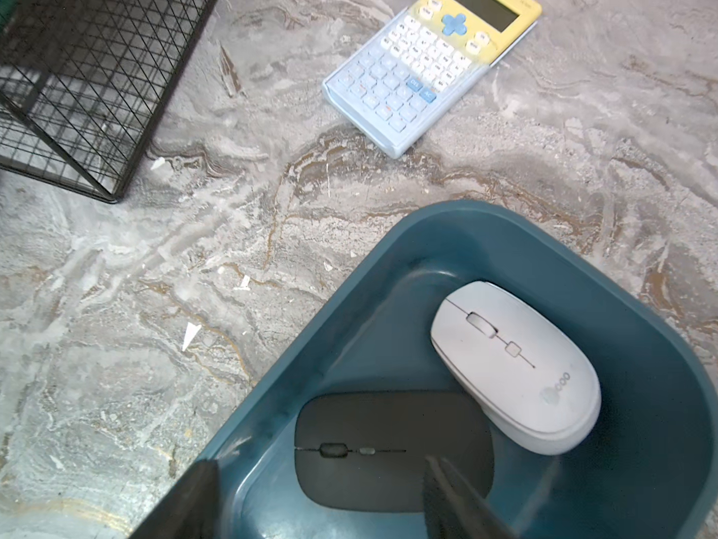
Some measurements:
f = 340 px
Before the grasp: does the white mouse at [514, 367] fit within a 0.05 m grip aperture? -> no
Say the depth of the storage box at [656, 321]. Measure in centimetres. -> Estimated at 15.3 cm.
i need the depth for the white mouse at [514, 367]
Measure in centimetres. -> Roughly 18.7 cm from the viewpoint.
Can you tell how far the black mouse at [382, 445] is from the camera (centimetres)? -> 18.4 cm, roughly.
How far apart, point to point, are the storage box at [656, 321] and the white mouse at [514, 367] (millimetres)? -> Best guess: 63 mm.
